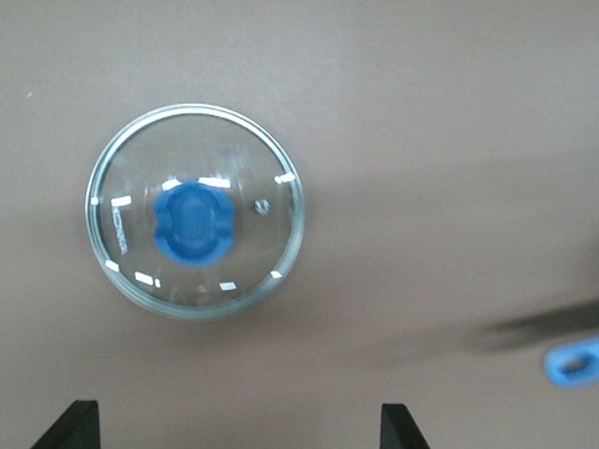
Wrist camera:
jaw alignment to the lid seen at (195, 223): left by 45 millimeters, then up by 52 millimeters
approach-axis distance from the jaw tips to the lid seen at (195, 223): 180 millimeters
